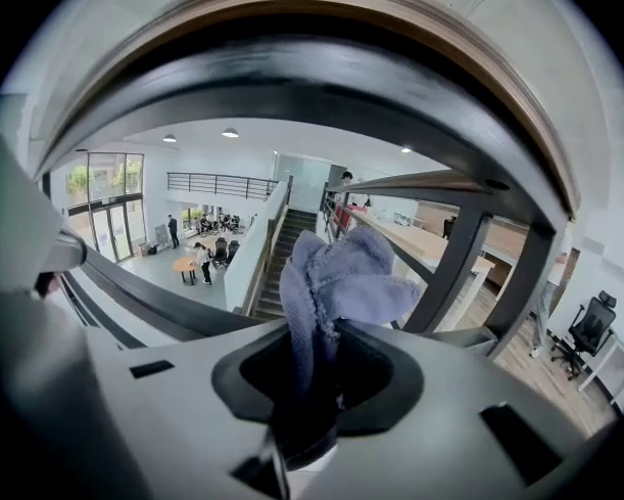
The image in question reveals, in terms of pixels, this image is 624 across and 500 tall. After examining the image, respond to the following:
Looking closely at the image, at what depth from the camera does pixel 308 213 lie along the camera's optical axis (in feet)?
19.52

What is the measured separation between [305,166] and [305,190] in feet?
4.01

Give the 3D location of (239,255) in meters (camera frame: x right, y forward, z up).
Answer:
(-1.357, 2.764, -0.101)

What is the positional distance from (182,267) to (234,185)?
12.522 feet

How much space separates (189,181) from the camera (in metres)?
5.66

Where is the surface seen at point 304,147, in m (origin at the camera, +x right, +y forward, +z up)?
(-0.292, 5.108, 3.794)

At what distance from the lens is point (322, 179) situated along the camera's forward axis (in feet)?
23.64

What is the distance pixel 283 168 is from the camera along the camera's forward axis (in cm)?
703.0

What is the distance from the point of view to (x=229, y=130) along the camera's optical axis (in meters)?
3.76

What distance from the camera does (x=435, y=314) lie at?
0.27 meters

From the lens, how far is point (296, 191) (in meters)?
7.39

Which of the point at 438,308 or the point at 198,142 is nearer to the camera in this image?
the point at 438,308

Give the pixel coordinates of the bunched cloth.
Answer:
(336,281)

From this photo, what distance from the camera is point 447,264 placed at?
26.5 cm

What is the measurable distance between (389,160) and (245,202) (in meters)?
6.07

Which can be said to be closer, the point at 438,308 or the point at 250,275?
the point at 438,308

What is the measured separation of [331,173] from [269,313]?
6.68 metres

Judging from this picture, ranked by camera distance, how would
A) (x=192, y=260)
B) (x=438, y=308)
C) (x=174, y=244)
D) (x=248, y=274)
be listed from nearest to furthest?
(x=438, y=308)
(x=248, y=274)
(x=192, y=260)
(x=174, y=244)
